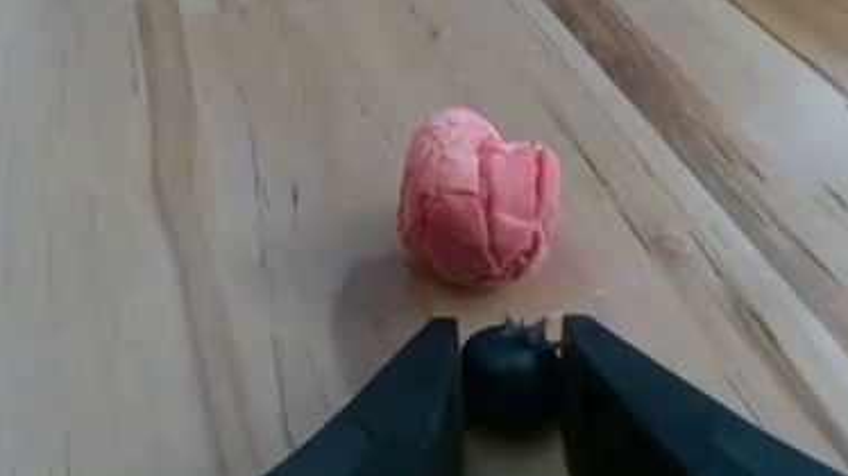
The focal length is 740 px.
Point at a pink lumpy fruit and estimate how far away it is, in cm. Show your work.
Location: (481, 180)
Endpoints: (462, 283), (492, 125)
Size in pixels = √((492 - 462)² + (283 - 125)²) = 161 px
True size ≈ 2.6 cm
Distance = focal length × true size / size in pixels = 740 × 2.6 / 161 = 12.0 cm
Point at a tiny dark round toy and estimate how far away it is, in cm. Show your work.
Location: (511, 354)
Endpoints: (510, 320), (510, 434)
Size in pixels = 434 - 320 = 114 px
True size ≈ 1.6 cm
Distance = focal length × true size / size in pixels = 740 × 1.6 / 114 = 10.4 cm
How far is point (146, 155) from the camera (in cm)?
15.4
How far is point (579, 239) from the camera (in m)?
0.135
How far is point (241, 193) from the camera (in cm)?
14.6
